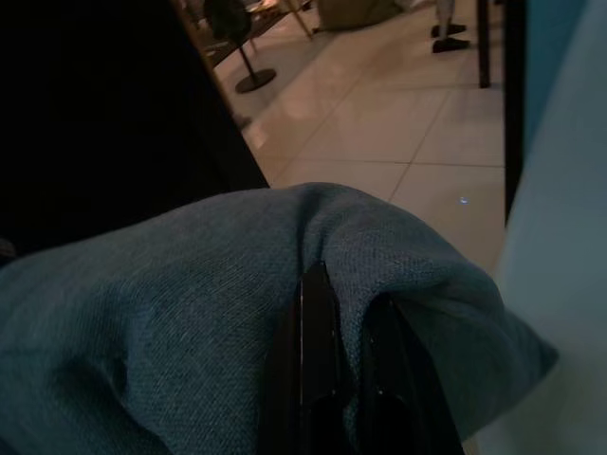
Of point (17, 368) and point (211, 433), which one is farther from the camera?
Point (17, 368).
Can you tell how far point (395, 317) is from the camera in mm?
80 mm.
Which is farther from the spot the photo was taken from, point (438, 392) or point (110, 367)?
Point (110, 367).
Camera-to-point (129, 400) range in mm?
85 mm.
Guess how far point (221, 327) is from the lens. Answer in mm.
89 mm.
